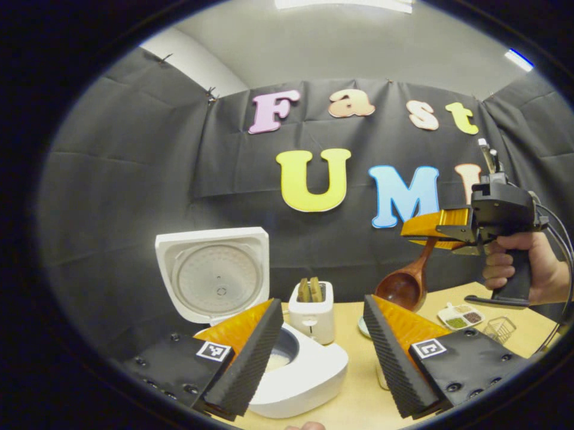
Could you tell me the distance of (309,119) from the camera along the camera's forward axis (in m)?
0.886

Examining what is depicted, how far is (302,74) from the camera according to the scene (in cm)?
184.6

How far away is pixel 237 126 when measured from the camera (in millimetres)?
982

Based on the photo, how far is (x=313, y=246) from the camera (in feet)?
2.797

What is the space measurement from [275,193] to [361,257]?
0.518 m

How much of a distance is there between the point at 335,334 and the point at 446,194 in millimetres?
839

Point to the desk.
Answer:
(353, 382)

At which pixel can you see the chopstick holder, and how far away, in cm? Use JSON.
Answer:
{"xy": [311, 311], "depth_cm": 46.9}

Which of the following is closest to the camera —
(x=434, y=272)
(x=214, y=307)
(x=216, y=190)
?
(x=214, y=307)

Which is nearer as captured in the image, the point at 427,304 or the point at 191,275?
the point at 191,275

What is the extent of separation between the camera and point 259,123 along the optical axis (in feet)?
3.139

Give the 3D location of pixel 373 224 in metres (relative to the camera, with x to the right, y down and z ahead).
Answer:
(0.383, 0.050, 0.781)

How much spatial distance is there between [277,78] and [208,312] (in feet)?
9.328

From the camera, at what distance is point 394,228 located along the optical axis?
75.3cm

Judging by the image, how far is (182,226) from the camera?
919mm

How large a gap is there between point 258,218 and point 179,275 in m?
0.592

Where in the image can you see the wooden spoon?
(405,282)

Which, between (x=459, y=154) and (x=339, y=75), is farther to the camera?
(x=339, y=75)

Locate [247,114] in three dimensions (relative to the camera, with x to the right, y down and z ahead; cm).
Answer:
(-26.0, -67.2, 97.7)

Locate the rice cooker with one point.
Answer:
(293,371)

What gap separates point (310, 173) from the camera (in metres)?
0.872
